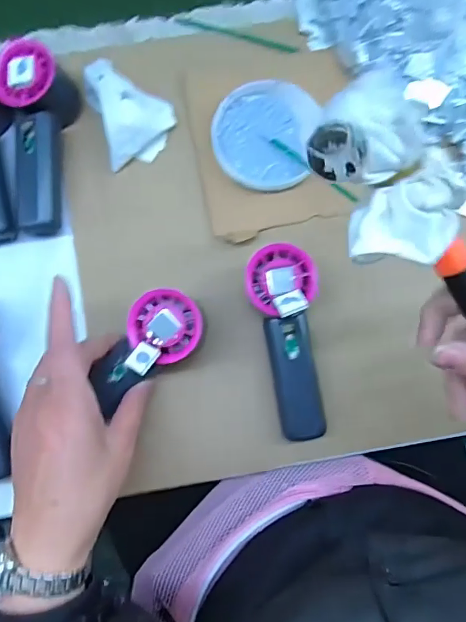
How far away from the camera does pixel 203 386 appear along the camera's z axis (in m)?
0.384

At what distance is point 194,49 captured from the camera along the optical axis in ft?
1.443

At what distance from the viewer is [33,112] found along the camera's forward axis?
392 mm

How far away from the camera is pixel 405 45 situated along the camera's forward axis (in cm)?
40.8

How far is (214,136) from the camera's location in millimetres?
408

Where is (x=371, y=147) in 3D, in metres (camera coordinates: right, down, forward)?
(0.055, -0.064, 0.178)

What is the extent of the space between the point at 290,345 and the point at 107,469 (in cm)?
16.5

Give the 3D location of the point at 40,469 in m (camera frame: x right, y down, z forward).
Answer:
(-0.121, 0.099, 0.282)

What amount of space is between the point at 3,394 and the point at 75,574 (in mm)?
169

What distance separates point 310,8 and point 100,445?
0.441 m

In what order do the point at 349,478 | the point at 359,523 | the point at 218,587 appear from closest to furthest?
the point at 359,523 → the point at 218,587 → the point at 349,478

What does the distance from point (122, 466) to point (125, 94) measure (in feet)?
1.033

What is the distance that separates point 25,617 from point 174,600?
153 millimetres

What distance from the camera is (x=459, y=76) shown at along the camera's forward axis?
40.2 centimetres

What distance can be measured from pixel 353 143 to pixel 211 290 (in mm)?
242

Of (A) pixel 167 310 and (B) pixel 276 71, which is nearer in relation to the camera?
(A) pixel 167 310

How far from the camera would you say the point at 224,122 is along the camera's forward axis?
1.353ft

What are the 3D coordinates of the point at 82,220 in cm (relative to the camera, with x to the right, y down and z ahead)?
(-13.8, -8.2, 41.2)

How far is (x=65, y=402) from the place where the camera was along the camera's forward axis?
292 millimetres

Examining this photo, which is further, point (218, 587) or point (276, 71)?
point (276, 71)

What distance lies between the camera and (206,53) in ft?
1.437

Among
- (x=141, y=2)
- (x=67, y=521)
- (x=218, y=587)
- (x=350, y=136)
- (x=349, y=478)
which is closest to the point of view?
(x=350, y=136)

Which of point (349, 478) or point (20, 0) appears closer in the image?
point (349, 478)
